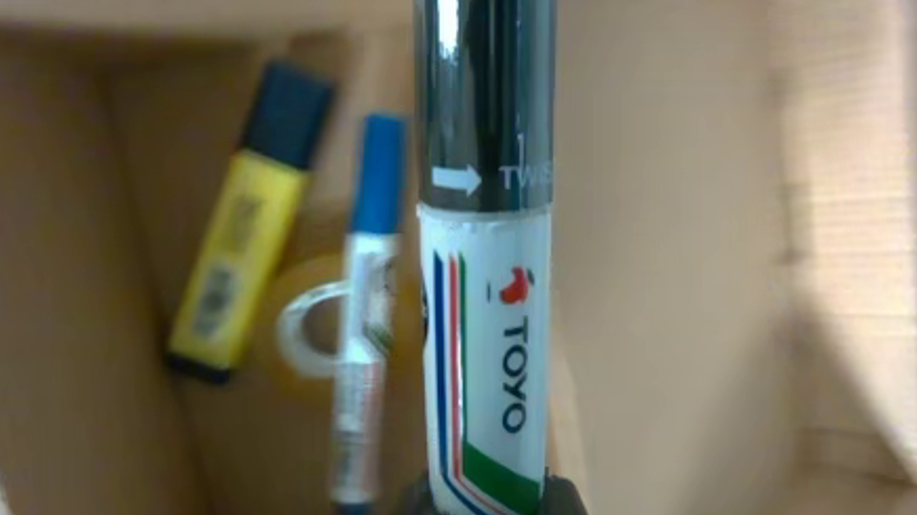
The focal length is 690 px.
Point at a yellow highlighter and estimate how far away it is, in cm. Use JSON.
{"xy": [272, 160], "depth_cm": 23.7}
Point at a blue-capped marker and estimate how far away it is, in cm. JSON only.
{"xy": [375, 230], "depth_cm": 24.0}
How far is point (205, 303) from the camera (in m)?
0.242
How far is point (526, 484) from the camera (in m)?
0.078
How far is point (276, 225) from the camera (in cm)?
23.9
